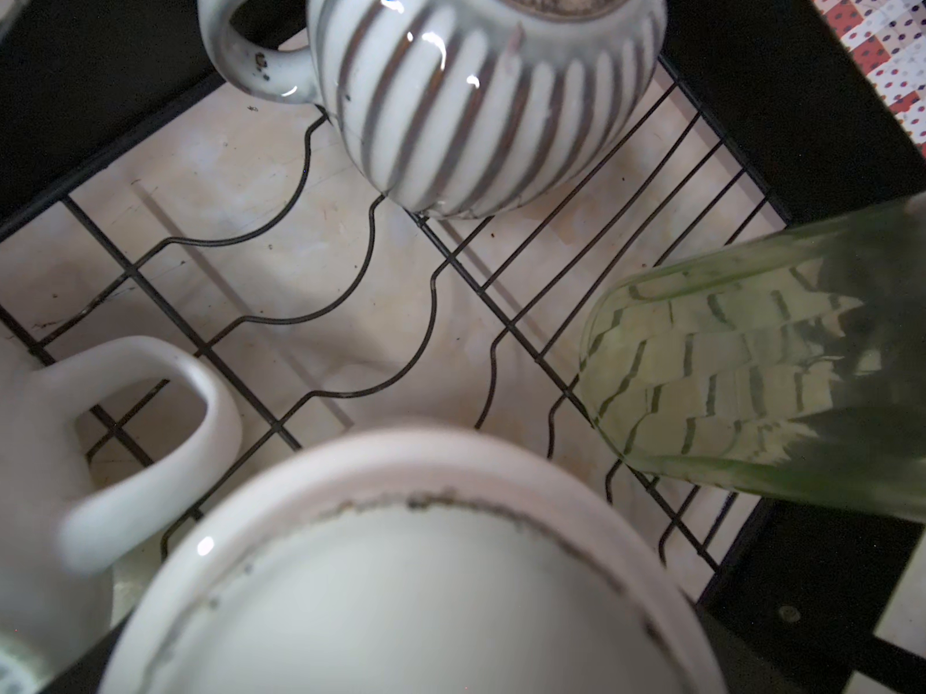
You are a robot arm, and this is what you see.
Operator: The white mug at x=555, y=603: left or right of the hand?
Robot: right
